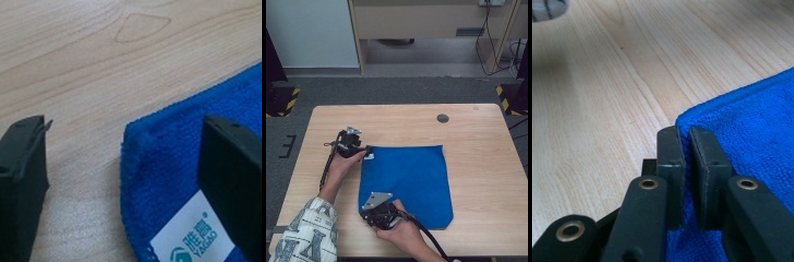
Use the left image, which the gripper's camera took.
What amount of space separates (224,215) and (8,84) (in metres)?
0.093

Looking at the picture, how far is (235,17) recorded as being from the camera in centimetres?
16.9

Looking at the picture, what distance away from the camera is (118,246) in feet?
0.358

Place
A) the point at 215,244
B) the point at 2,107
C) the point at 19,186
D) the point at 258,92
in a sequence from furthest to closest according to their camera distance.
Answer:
the point at 258,92 > the point at 2,107 > the point at 215,244 > the point at 19,186

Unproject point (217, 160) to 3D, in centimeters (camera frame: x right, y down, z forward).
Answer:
(2.2, 0.8, 8.9)

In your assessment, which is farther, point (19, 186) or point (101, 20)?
point (101, 20)

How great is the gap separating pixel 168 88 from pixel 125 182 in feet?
0.159

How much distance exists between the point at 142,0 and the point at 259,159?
11.6cm

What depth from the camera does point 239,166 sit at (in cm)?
7.9

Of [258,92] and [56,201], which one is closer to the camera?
[56,201]

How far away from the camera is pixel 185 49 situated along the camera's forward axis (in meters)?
0.154

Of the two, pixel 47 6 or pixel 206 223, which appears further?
pixel 47 6

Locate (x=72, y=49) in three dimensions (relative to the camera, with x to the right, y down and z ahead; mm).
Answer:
(-26, -36, 142)

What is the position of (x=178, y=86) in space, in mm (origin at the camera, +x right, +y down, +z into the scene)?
(20, -19, 144)

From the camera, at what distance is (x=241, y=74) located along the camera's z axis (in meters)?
0.151

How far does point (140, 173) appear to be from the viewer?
10.3 centimetres

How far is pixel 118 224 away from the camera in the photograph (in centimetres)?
11.2

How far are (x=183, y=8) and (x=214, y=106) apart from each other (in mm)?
65

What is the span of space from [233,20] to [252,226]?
12.2cm

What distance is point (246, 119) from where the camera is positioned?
4.95 inches

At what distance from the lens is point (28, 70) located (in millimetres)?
133

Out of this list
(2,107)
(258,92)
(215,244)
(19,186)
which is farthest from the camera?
(258,92)

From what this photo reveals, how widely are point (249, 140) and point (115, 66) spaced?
0.075 m
